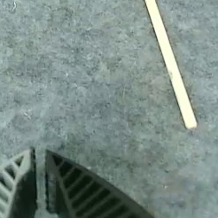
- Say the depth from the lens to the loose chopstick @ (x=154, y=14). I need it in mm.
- 213 mm.
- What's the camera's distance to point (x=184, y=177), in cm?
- 18.5 cm.
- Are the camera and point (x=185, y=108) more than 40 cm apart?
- No.
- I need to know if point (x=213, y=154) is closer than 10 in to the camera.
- Yes.
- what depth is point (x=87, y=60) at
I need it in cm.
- 19.3 cm.
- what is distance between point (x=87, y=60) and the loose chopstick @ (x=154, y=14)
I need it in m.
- 0.047 m.
